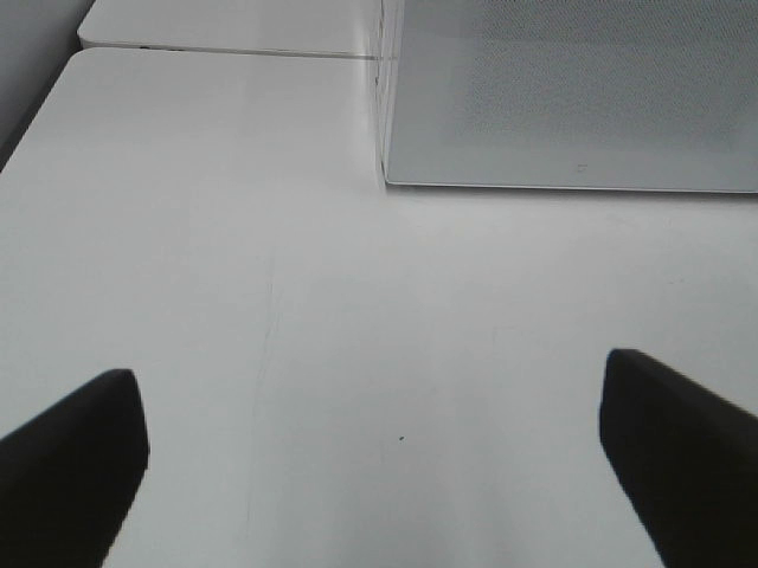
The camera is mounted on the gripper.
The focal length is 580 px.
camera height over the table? roughly 35.8 cm
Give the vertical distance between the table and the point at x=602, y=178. roughly 2.5 cm
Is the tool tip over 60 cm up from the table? no
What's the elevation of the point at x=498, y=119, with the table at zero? roughly 8.7 cm
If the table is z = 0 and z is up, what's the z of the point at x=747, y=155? roughly 5.5 cm
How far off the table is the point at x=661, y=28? roughly 16.6 cm
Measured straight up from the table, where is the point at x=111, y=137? roughly 0.0 cm
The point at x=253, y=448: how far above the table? roughly 0.0 cm
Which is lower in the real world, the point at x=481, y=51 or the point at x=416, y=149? the point at x=416, y=149
